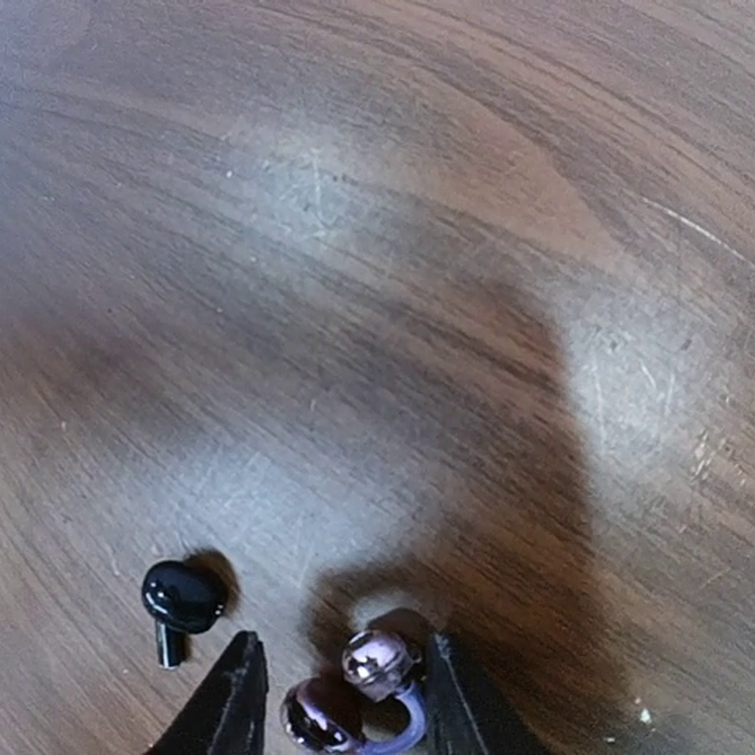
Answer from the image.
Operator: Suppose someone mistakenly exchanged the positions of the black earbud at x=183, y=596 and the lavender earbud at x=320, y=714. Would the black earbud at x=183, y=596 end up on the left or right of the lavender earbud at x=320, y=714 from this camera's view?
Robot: right
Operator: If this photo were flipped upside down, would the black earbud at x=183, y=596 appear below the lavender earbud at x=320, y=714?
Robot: yes
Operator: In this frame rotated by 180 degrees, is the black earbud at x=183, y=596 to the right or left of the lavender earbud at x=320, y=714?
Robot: right
